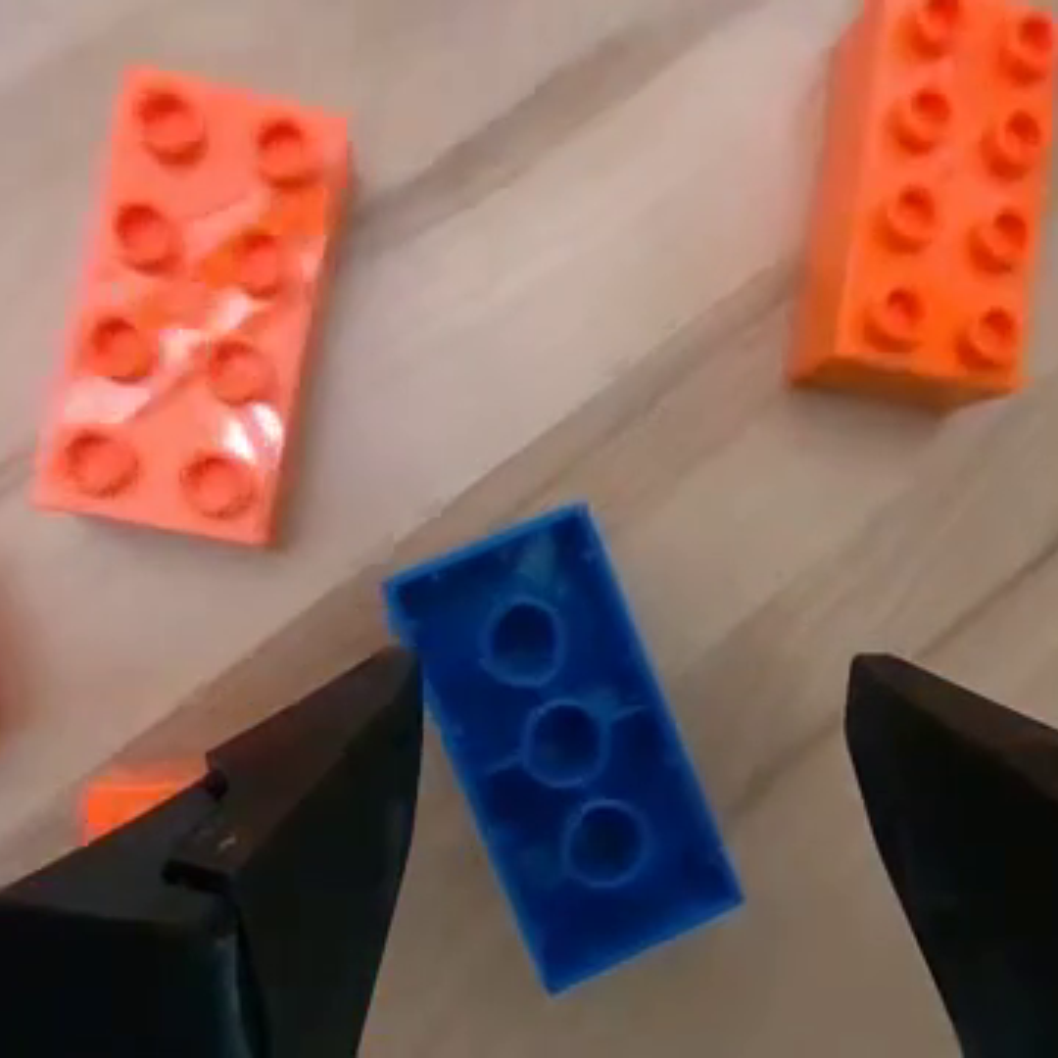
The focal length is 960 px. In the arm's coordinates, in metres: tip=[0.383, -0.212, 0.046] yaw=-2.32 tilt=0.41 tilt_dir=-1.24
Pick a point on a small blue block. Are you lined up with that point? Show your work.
Small blue block: pixel (512, 618)
Spot straight below the gripper: (572, 671)
Offset right in the picture ≈ -0.008 m
Offset up in the picture ≈ 0.007 m
Picture right, in the arm's axes = (cos(yaw), sin(yaw)) = (cos(-2.32), sin(-2.32)) = (-0.681, -0.732)
Picture up, in the arm's axes = (-sin(yaw), cos(yaw)) = (0.732, -0.681)
Move = offset right × picture right + offset up × picture up = -0.008 × (-0.681, -0.732) + 0.007 × (0.732, -0.681) = (0.011, 0.001) m
Target = tip + move = (0.383, -0.212) + (0.011, 0.001) = (0.394, -0.211) m
Length of the move = √(0.011² + 0.001²) = 0.011 m
Lined up (within 0.02 m)? 0.011 < 0.02, so yes
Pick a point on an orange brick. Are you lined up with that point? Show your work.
Orange brick: pixel (166, 451)
Spot straight below the gripper: (572, 671)
Offset right in the picture ≈ -0.058 m
Offset up in the picture ≈ 0.033 m
Picture right, in the arm's axes = (cos(yaw), sin(yaw)) = (cos(-2.32), sin(-2.32)) = (-0.681, -0.732)
Picture up, in the arm's axes = (-sin(yaw), cos(yaw)) = (0.732, -0.681)
Move = offset right × picture right + offset up × picture up = -0.058 × (-0.681, -0.732) + 0.033 × (0.732, -0.681) = (0.064, 0.020) m
Target = tip + move = (0.383, -0.212) + (0.064, 0.020) = (0.447, -0.192) m
Length of the move = √(0.064² + 0.020²) = 0.067 m
Lined up (within 0.02 m)? 0.067 ≥ 0.02, so no
